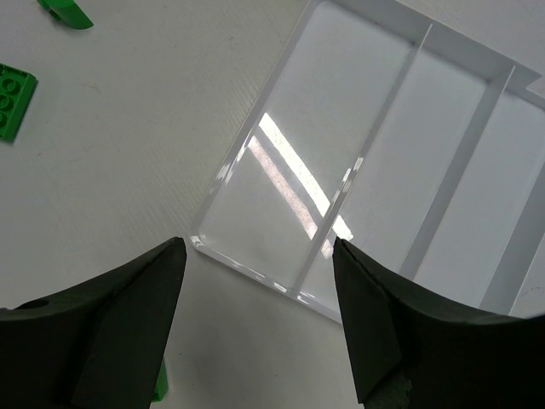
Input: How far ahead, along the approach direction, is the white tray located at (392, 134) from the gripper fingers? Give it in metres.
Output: 0.169 metres.
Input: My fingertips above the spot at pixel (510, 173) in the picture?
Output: No.
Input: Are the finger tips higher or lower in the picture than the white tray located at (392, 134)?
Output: Lower.
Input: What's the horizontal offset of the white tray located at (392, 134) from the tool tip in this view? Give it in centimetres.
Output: Right by 11.7 centimetres.
